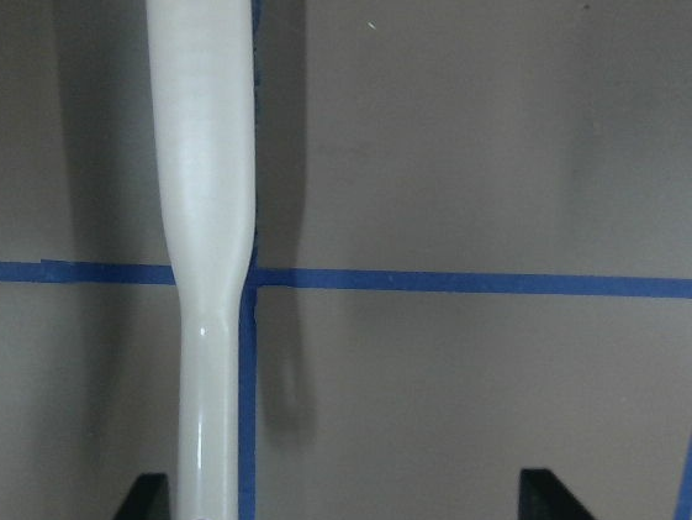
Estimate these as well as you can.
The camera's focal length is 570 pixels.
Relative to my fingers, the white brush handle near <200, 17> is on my left.
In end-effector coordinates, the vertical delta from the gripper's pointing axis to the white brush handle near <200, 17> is 15 cm up.
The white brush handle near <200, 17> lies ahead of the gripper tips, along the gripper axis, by 6 cm.
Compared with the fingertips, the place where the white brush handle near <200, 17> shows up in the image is higher.
